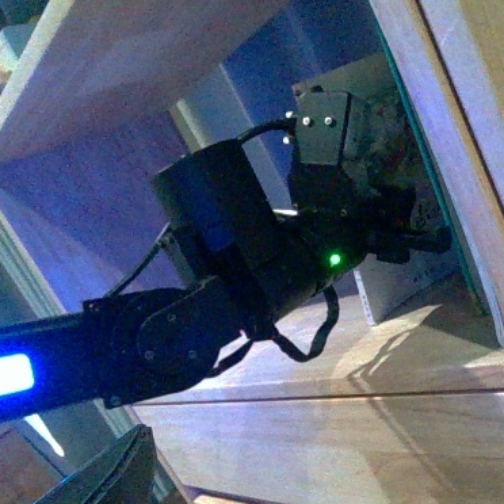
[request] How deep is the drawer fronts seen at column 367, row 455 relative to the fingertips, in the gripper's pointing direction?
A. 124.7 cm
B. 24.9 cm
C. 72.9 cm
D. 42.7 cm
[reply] B.
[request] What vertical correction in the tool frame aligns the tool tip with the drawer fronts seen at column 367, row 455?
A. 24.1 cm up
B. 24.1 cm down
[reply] B.
